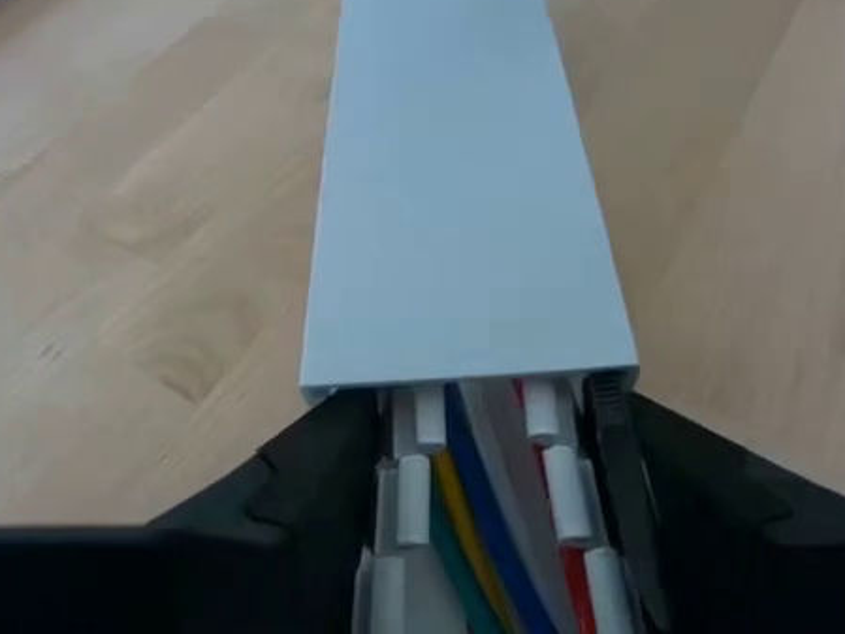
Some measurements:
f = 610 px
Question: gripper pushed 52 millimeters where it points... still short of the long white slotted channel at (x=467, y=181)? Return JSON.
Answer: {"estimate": false}

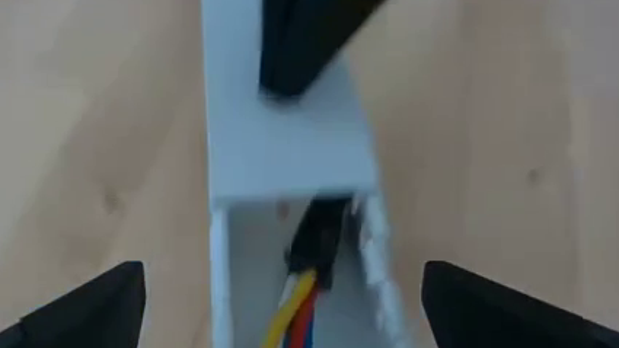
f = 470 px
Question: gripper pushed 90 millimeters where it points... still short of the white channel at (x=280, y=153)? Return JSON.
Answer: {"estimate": false}

